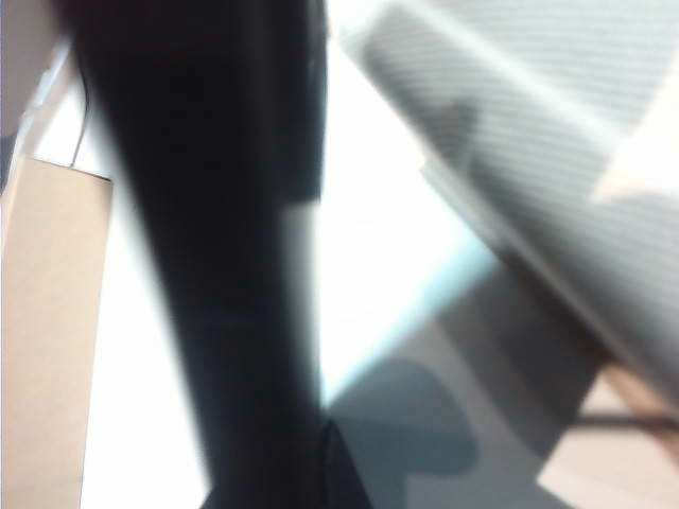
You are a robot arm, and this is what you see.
Quick one: depth of the spot at (603, 489) in mm?
Answer: 93
